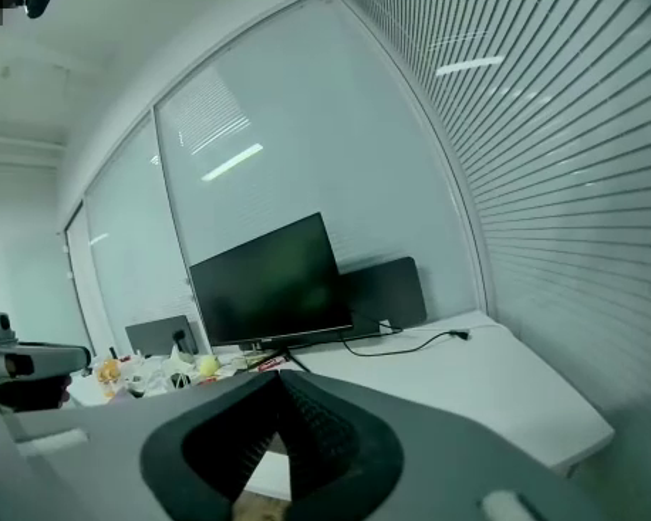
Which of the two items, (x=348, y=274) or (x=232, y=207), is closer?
(x=348, y=274)

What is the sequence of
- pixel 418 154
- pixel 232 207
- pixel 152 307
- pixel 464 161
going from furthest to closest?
pixel 152 307 > pixel 232 207 > pixel 418 154 > pixel 464 161

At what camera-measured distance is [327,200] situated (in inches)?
30.28

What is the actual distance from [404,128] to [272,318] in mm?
797

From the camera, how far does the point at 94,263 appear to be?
1.201 metres

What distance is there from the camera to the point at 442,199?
2.264 feet

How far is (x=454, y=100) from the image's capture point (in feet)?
1.576

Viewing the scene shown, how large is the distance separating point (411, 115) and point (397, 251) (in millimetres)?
484

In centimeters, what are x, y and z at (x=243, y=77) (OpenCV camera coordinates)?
(-33.7, -85.6, 77.7)

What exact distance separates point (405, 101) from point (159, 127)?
127.0 centimetres

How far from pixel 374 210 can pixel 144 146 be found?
1368 millimetres

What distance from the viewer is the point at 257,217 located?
0.832 meters

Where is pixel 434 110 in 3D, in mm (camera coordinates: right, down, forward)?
(374, -492, 618)

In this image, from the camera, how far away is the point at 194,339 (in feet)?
3.175

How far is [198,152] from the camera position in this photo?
2.841ft

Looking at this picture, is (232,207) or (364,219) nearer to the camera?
(364,219)

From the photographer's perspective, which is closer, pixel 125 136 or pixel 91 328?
pixel 125 136

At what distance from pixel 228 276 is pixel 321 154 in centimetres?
56.5

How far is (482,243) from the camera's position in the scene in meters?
0.641

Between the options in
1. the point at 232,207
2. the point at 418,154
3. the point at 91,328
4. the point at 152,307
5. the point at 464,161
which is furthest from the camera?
the point at 91,328

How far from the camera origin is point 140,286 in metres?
1.054

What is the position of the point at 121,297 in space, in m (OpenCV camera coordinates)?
(-1.473, 0.262, 1.129)

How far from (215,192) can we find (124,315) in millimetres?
1261
